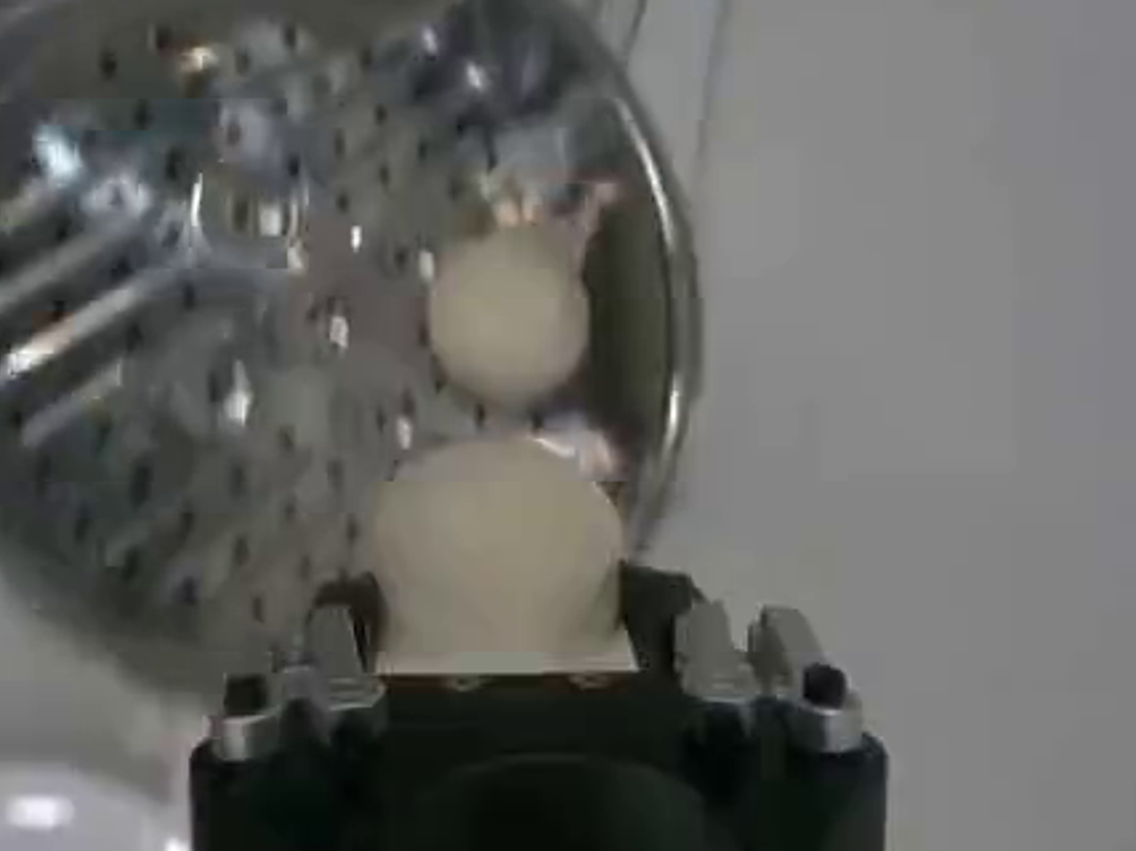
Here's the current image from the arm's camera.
The tray baozi is approximately 6.8 cm in width.
